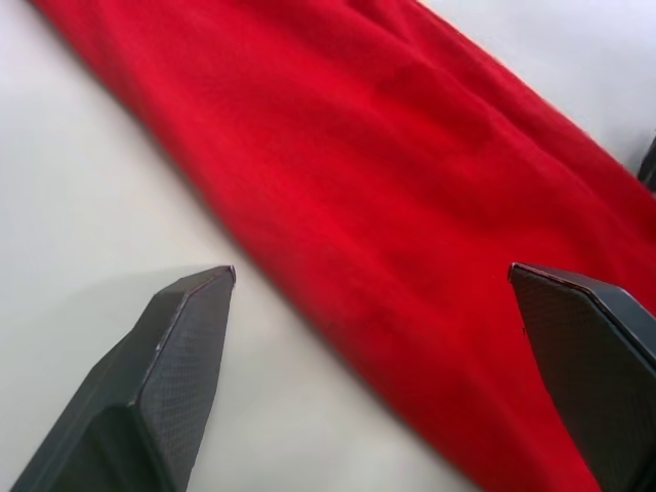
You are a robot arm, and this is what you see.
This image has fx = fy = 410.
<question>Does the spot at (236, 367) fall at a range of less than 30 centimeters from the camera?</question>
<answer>Yes</answer>
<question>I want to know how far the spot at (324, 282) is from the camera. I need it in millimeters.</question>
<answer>Roughly 102 millimeters</answer>
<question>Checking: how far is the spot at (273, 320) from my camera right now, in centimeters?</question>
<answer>Roughly 10.4 centimeters</answer>
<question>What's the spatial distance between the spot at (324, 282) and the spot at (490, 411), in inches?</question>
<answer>Roughly 2.0 inches</answer>
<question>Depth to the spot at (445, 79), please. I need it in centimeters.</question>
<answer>Roughly 15.0 centimeters</answer>
